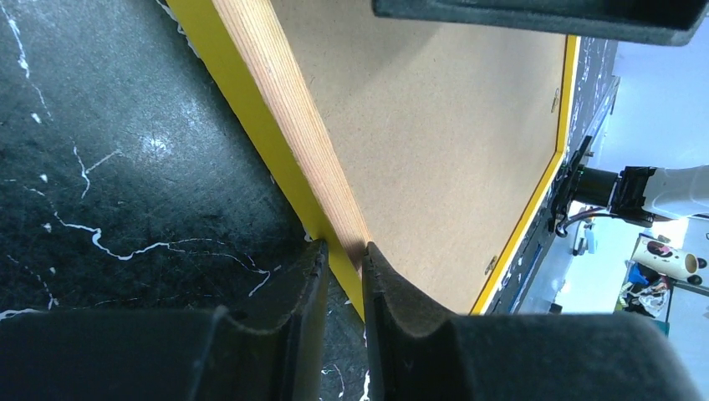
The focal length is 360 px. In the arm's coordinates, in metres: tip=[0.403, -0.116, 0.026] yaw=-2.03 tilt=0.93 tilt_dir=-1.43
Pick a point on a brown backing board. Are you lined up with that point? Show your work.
Brown backing board: pixel (434, 92)
Going straight down, the gripper lands at: (342, 246)
Offset right in the image: about 0.073 m
Offset up in the image: about 0.056 m
Image right, in the arm's axes = (cos(yaw), sin(yaw)) = (cos(-2.03), sin(-2.03)) = (-0.443, -0.896)
Image up, in the arm's axes = (-sin(yaw), cos(yaw)) = (0.896, -0.443)
Move = offset right * image right + offset up * image up = 0.073 * (-0.443, -0.896) + 0.056 * (0.896, -0.443) = (0.018, -0.090) m
New position = tip + move = (0.403, -0.116) + (0.018, -0.090) = (0.421, -0.206) m
Length of the move = sqrt(0.018^2 + (-0.090)^2) = 0.092 m
Lined up (within 0.02 m)? 0.092 >= 0.02, so no
